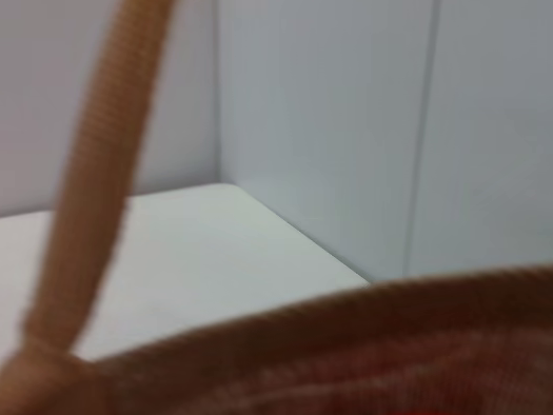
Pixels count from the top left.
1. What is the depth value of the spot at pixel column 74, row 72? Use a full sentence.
The distance between the lens and the spot at pixel column 74, row 72 is 783 millimeters.
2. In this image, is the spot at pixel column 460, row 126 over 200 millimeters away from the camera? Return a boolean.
True
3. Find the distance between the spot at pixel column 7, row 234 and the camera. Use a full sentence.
The estimated depth of the spot at pixel column 7, row 234 from the camera is 741 millimeters.
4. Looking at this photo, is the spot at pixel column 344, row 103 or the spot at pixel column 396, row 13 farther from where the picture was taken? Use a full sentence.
Out of the spot at pixel column 344, row 103 and the spot at pixel column 396, row 13, the one further from the camera is the spot at pixel column 344, row 103.
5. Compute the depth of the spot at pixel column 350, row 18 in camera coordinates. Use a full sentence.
Measured from the camera, the spot at pixel column 350, row 18 is 611 millimeters away.
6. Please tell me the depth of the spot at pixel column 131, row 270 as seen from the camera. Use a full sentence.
The depth of the spot at pixel column 131, row 270 is 668 millimeters.
